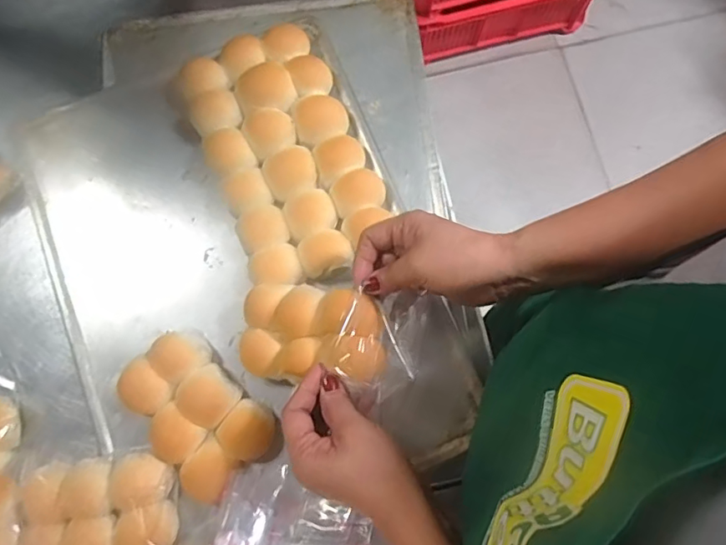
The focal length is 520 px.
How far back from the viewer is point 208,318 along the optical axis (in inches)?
18.92

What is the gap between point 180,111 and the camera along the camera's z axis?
517mm

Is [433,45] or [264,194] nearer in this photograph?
[264,194]

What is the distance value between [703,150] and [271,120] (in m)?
0.349

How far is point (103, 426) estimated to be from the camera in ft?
1.511

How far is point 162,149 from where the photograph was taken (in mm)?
517

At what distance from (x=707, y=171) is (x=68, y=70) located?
1.877ft

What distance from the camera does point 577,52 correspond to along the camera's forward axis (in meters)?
1.296

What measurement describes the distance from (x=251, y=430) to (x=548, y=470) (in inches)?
10.28

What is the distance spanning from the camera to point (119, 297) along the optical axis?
48.7cm

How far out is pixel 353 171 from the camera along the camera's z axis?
48.8cm

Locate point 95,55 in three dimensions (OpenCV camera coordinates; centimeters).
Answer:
(-27.5, -22.3, 53.4)

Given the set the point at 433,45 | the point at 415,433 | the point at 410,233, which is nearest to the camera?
the point at 410,233

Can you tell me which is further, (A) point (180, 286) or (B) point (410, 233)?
(A) point (180, 286)

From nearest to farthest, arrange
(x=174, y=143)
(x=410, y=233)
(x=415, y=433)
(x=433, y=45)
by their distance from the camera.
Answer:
(x=410, y=233) → (x=415, y=433) → (x=174, y=143) → (x=433, y=45)

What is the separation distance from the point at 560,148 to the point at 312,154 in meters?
0.941

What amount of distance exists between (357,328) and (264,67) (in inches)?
10.79

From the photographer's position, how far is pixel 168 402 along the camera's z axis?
445 millimetres

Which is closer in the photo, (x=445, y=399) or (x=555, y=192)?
(x=445, y=399)

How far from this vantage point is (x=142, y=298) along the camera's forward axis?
0.486m

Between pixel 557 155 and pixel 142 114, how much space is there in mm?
1010

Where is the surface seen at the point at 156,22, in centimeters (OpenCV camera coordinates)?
(-21.5, -26.1, 54.2)

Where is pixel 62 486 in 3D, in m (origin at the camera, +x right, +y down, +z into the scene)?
(-0.244, 0.174, 0.421)
